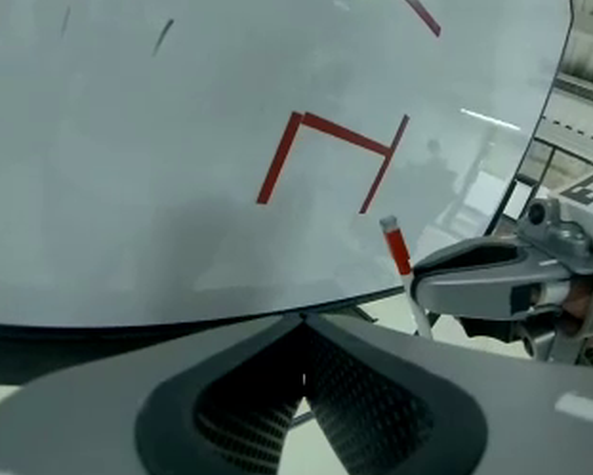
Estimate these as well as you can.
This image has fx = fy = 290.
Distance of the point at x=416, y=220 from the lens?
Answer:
approximately 43.4 centimeters
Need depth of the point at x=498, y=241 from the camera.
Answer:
approximately 21.6 centimeters
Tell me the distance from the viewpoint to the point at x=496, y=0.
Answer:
approximately 26.6 centimeters
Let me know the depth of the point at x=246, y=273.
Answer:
approximately 27.9 centimeters
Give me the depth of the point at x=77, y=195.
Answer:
approximately 15.4 centimeters
